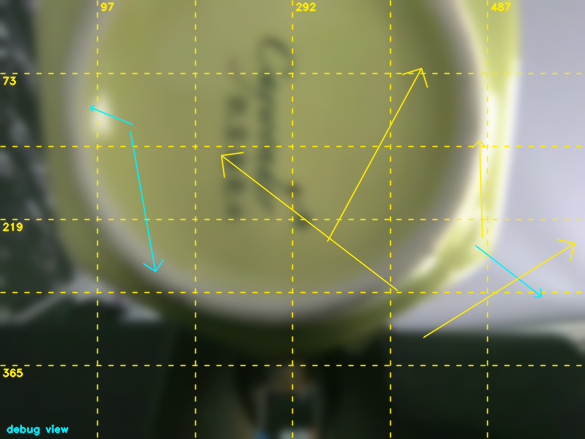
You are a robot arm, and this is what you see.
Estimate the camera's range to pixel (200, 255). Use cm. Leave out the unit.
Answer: 6.4
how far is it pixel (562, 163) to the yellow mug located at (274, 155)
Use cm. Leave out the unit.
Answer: 69.4
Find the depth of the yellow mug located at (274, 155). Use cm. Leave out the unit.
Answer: 6.2
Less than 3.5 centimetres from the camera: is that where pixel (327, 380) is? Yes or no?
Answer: no
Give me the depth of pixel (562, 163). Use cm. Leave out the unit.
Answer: 58.4
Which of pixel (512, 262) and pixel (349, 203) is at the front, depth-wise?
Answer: pixel (349, 203)
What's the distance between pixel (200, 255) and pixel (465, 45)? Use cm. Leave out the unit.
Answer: 6.0
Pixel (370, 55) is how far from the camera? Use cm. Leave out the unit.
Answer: 6.1
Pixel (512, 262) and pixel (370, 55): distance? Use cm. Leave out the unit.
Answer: 72.5
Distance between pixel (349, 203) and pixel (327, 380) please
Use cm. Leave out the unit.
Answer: 4.2
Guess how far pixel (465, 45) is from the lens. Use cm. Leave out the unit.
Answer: 6.1
